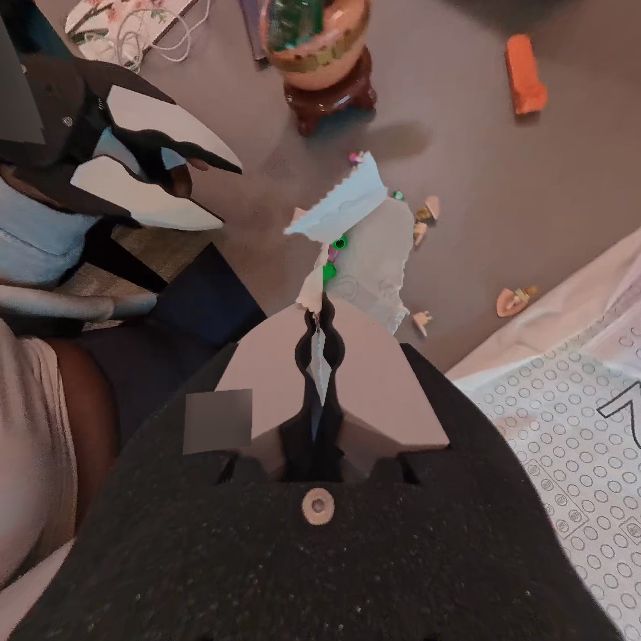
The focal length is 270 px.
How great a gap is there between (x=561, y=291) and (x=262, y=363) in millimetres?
192

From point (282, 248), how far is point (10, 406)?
0.793 ft

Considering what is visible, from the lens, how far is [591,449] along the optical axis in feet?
0.50

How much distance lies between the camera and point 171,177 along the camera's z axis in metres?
0.23

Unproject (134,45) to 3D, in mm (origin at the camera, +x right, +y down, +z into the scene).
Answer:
(-244, -361, 353)

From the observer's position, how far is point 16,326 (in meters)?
0.30

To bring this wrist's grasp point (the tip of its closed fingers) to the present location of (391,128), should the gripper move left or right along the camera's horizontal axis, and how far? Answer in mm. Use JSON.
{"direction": "right", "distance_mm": 63}

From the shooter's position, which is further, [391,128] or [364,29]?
[391,128]

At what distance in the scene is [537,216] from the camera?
0.19m

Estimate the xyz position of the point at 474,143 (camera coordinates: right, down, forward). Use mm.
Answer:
(121, -139, 211)

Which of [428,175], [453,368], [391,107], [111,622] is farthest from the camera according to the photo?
[391,107]

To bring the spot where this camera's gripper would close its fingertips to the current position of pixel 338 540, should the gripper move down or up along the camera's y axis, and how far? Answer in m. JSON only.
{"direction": "down", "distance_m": 0.048}

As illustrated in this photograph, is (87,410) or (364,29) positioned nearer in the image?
(364,29)

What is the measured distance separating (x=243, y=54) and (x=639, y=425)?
0.47 meters

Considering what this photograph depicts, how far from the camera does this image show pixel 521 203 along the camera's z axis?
0.19 metres

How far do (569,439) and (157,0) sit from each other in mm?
652

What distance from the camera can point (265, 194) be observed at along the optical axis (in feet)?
0.83

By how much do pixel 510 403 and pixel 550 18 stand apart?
30.3 cm

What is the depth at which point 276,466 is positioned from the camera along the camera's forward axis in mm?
74

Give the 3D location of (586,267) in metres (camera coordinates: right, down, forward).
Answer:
(0.169, -0.034, 0.170)

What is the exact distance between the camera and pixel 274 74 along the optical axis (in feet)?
0.93

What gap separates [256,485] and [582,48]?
13.84 inches

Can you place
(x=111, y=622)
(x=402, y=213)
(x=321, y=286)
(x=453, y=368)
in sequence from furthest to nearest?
1. (x=453, y=368)
2. (x=402, y=213)
3. (x=321, y=286)
4. (x=111, y=622)

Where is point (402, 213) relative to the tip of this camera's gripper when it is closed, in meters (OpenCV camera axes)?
(0.047, -0.049, 0.006)

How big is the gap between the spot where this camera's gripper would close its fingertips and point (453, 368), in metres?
0.11

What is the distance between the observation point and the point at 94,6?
394 mm

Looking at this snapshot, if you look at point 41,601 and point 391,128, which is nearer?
point 41,601
